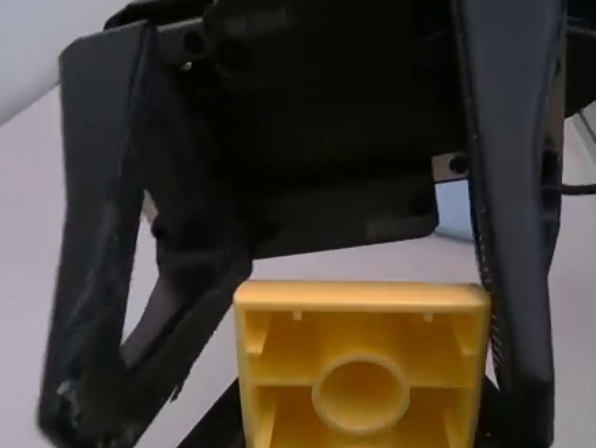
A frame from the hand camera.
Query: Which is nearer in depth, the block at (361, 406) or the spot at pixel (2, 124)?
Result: block at (361, 406)
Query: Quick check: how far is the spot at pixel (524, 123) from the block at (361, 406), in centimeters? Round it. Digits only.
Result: 5
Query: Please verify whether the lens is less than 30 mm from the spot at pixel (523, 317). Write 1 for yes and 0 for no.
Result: 0
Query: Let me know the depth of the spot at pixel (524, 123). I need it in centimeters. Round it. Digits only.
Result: 7
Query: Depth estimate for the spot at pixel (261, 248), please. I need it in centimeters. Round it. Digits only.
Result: 15
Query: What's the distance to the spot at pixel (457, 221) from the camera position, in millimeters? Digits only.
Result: 504
